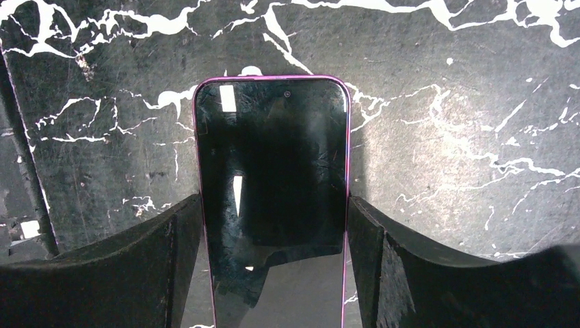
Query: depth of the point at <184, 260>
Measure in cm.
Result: It's about 11.8 centimeters away.
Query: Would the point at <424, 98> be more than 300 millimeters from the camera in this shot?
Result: No
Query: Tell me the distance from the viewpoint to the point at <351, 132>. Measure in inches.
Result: 5.7 inches from the camera.
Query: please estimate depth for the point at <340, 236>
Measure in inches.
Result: It's roughly 6.0 inches from the lens.
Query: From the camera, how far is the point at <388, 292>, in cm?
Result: Approximately 8.9 centimeters.
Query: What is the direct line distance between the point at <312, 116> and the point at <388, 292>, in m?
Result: I'd say 0.079 meters.
